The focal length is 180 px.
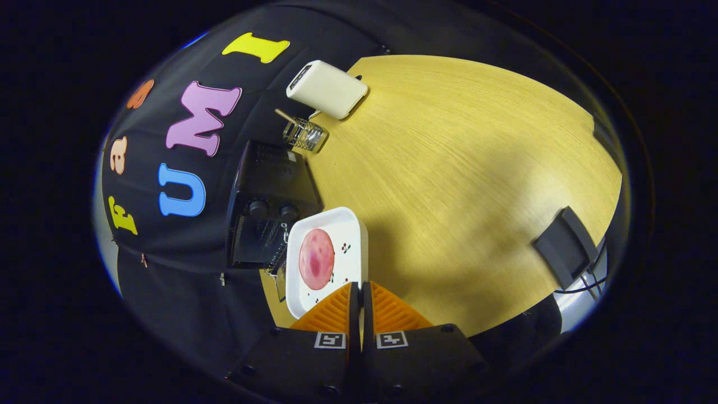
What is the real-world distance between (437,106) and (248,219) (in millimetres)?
418

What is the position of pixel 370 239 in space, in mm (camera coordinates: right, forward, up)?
(11, 293, -56)

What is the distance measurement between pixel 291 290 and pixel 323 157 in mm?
359

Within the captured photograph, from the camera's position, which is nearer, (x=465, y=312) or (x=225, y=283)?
(x=465, y=312)

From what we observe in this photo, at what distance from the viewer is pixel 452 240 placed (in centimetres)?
20.0

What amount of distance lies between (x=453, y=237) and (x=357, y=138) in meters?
0.289

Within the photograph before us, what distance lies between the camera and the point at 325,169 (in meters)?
0.428

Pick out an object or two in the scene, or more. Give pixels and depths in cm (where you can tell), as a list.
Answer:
- dark grey block (564, 247)
- pale yellow wood-grain table (460, 168): 20.4 cm

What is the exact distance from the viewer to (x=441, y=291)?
195 mm

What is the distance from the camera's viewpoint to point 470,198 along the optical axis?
19.1 centimetres

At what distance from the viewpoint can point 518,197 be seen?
0.148 meters

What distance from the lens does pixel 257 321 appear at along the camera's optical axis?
80.4cm

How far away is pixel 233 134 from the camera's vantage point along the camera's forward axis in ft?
1.906

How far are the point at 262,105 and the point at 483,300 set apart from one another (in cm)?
92.9

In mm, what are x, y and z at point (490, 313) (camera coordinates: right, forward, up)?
(149, 141, -140)

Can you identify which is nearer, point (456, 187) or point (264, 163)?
point (456, 187)

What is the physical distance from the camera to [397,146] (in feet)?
0.921

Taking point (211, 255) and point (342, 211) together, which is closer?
point (342, 211)
